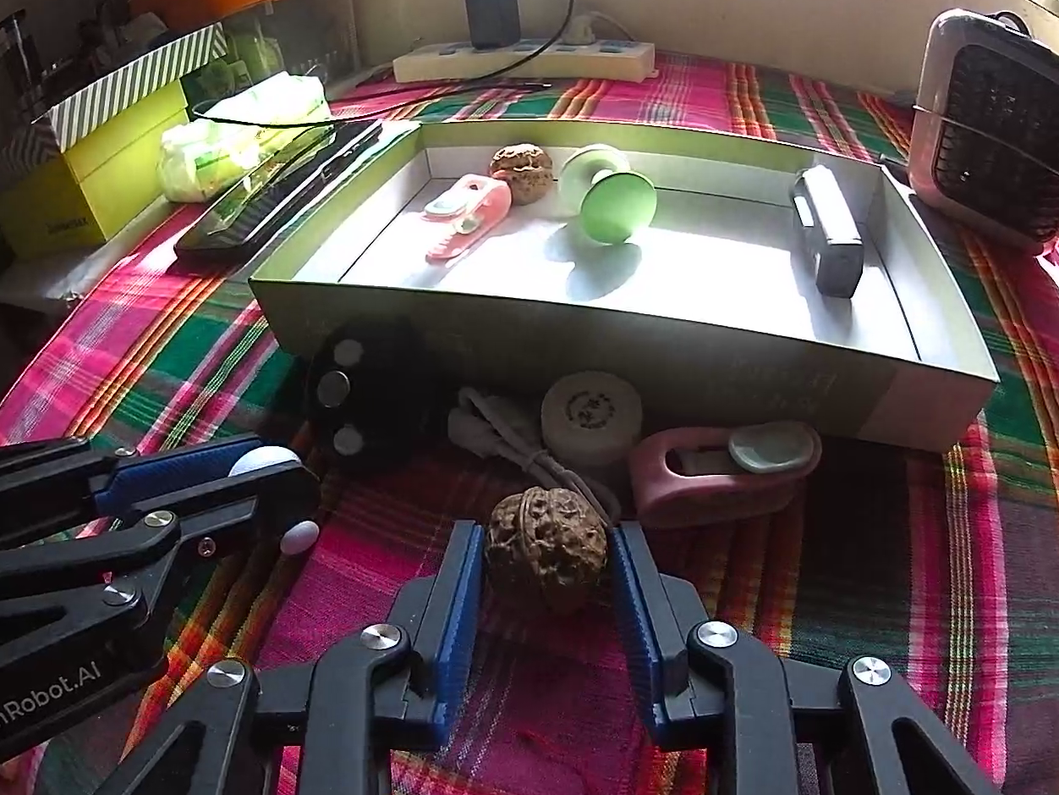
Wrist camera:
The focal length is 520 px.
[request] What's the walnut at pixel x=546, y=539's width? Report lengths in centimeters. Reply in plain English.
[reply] My estimate is 2.6cm.
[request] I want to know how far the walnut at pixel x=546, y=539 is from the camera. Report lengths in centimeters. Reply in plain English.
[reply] About 10.9cm.
